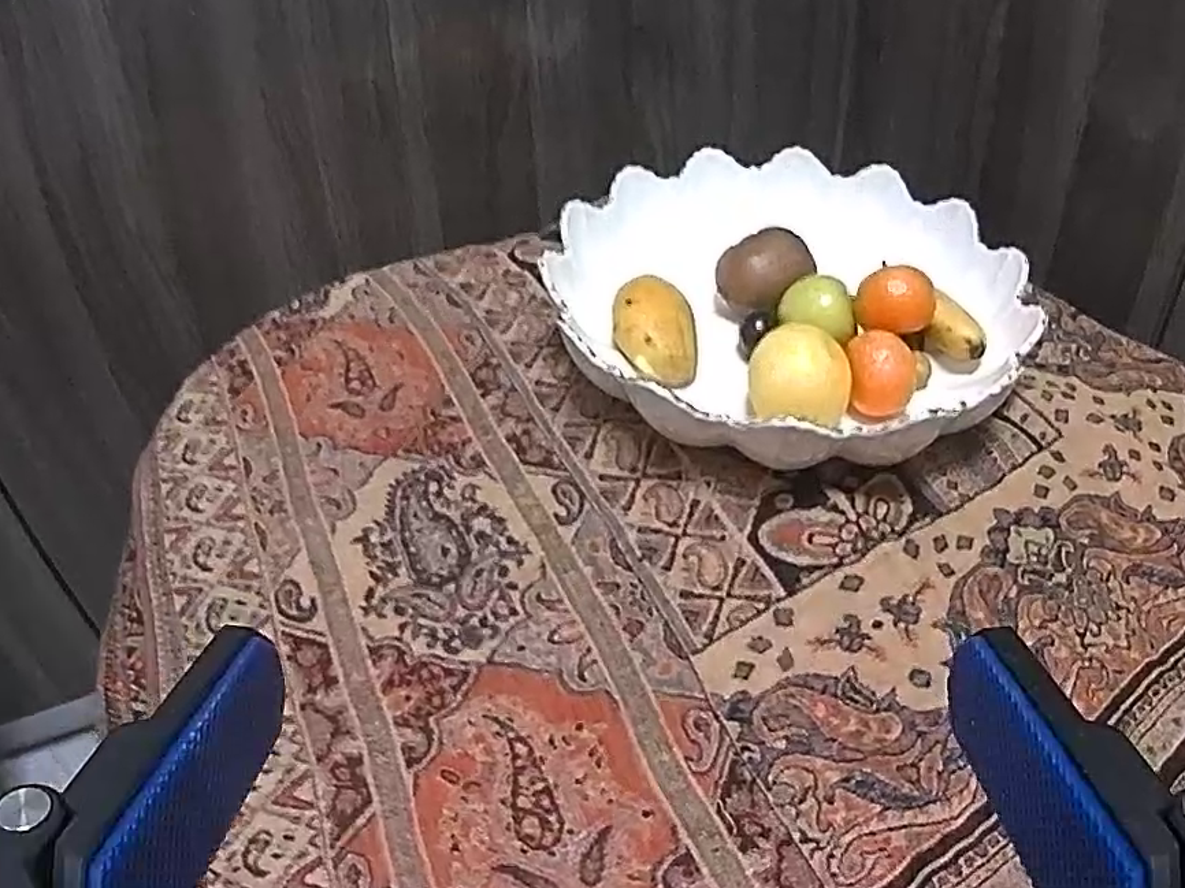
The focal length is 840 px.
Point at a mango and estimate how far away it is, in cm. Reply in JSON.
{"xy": [652, 326], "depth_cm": 45.8}
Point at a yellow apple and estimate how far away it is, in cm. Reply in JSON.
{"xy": [799, 375], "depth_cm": 40.7}
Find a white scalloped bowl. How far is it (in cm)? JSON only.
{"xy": [998, 288], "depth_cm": 46.6}
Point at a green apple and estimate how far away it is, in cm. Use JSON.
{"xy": [814, 307], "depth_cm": 45.9}
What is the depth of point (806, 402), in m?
0.406
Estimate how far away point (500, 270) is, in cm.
58.0
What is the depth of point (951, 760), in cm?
29.1
